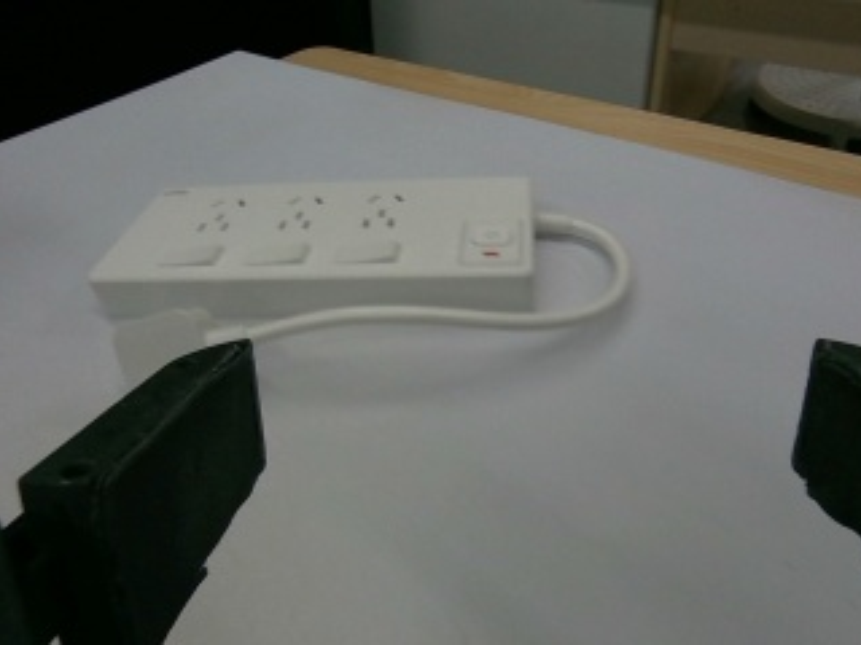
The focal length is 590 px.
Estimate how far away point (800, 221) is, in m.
0.309
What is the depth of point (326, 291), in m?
0.267
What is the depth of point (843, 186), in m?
0.366
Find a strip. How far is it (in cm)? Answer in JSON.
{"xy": [321, 243], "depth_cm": 28.1}
